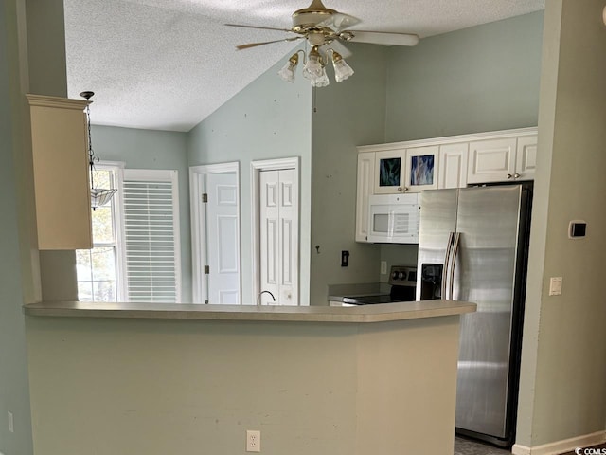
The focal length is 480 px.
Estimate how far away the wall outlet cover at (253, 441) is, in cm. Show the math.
Edge pixels: (253, 430), (253, 452)
Actual size ≈ 11.0 cm
Size in the image = 452 - 430 = 22 px
Distance = focal length * actual size / size in the image = 480 * 11.0 / 22 = 240.0 cm
